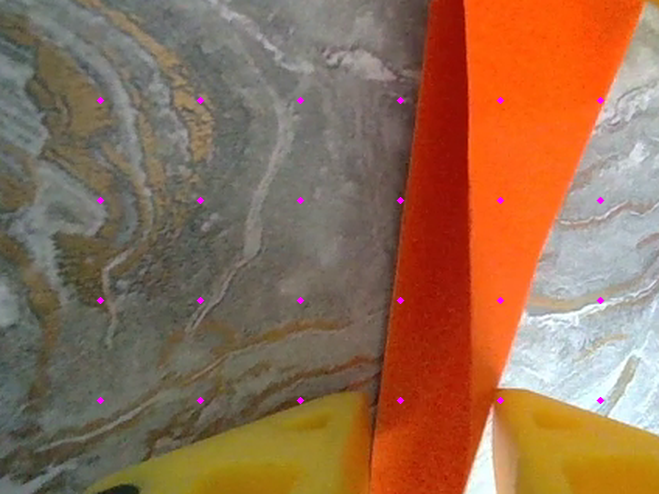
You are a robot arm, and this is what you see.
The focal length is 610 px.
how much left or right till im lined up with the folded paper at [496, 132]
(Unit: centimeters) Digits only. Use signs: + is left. -1.0
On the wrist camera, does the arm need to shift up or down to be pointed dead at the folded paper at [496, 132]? up
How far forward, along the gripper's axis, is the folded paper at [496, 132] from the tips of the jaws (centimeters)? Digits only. 2.0
